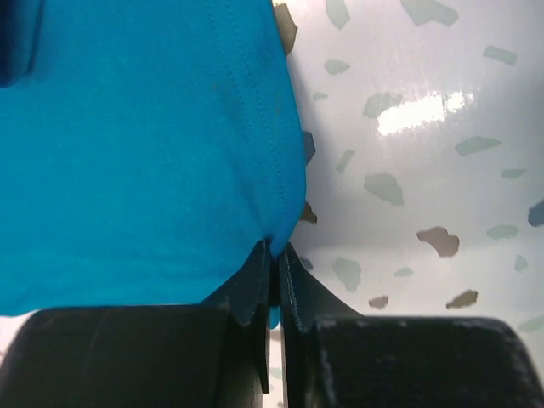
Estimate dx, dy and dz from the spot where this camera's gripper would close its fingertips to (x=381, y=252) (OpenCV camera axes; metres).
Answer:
(0.048, 0.001, 0.001)

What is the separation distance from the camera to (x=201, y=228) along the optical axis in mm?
155

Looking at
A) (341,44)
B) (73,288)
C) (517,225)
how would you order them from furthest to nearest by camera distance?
(73,288), (517,225), (341,44)

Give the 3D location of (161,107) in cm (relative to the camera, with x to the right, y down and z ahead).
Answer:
(-4.7, -4.0, 13.2)

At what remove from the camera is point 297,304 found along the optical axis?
0.080 meters

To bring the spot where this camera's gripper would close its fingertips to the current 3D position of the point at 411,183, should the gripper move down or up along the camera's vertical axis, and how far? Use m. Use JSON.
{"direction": "up", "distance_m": 0.028}

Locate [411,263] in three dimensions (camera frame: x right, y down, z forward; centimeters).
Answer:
(6.0, 2.4, 15.1)

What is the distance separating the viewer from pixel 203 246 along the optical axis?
0.525 ft

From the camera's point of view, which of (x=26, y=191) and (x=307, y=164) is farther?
(x=26, y=191)

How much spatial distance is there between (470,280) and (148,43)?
166 millimetres

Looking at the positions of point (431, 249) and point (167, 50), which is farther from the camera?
point (431, 249)

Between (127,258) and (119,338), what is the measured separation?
154 millimetres

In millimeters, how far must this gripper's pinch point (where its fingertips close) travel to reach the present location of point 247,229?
15

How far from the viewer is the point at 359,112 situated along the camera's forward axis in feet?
0.406

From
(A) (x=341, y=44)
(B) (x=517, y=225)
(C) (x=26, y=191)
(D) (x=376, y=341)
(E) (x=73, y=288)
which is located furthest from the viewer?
(E) (x=73, y=288)

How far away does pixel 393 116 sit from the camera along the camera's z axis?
0.122m

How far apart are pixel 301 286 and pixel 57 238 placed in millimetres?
148

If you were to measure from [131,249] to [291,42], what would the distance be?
12.3 cm

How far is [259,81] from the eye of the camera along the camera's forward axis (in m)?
0.120

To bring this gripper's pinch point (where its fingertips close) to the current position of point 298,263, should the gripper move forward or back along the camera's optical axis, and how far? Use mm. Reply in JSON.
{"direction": "back", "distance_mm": 35}

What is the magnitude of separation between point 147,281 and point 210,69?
0.375 feet

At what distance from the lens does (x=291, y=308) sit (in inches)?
3.02

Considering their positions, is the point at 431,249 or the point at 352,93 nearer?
the point at 352,93

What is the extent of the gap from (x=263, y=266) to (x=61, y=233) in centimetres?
12.5

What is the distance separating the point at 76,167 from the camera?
0.152 metres

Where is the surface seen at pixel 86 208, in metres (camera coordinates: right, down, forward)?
(-0.094, 0.000, 0.162)

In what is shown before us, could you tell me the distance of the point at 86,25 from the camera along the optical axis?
122 millimetres
